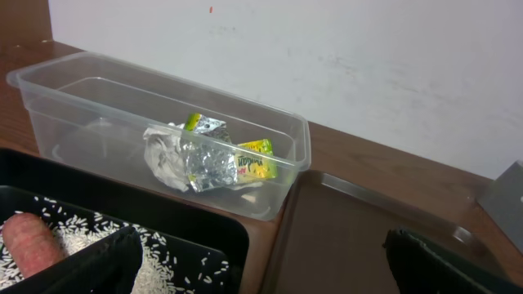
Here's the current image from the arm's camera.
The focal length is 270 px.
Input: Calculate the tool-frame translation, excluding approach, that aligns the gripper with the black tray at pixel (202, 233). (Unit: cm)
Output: 6.3 centimetres to the left, 12.6 centimetres down
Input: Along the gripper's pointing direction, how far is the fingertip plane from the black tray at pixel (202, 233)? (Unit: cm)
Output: 13.4 centimetres
